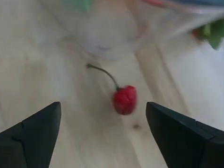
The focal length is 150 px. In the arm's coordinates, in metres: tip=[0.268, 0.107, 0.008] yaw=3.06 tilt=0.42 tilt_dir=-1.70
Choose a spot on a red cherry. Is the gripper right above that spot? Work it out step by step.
Red cherry: at (125, 100)
Spot straight below the gripper: (105, 105)
Gap right in the picture ~ 0.014 m
Gap up in the picture ~ 0.005 m
Picture right, in the arm's axes = (cos(yaw), sin(yaw)) = (cos(3.06), sin(3.06)) = (-0.997, 0.082)
Picture up, in the arm's axes = (-sin(yaw), cos(yaw)) = (-0.082, -0.997)
Move = gap right * picture right + gap up * picture up = 0.014 * (-0.997, 0.082) + 0.005 * (-0.082, -0.997) = (-0.014, -0.004) m
Target = tip + move = (0.268, 0.107) + (-0.014, -0.004) = (0.254, 0.103) m
Distance to move = sqrt((-0.014)**2 + (-0.004)**2) = 0.015 m
Lined up (within 0.02 m)? 0.015 < 0.02, so yes
